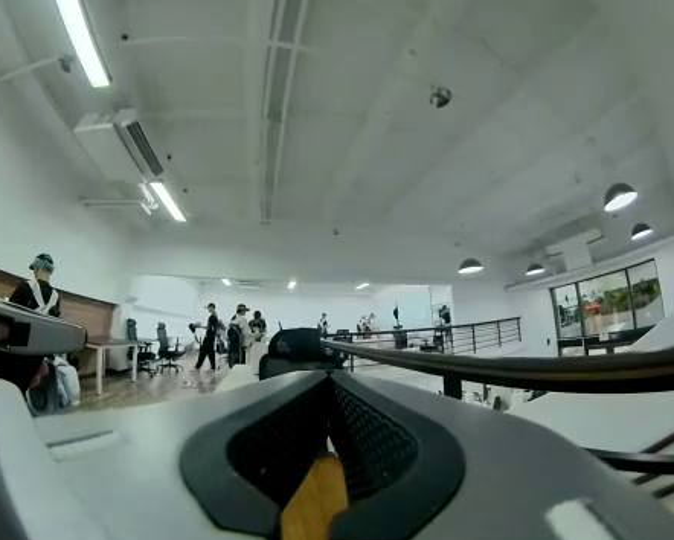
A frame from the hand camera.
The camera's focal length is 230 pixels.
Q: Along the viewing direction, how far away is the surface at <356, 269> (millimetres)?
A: 4885
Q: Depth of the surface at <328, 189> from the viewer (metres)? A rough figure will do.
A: 3.93
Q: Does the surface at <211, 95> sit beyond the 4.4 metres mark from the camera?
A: No
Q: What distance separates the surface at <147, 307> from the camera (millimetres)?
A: 4183
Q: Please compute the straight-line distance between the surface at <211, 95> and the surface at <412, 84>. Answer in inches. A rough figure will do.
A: 86
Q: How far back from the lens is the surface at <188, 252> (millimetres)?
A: 4136
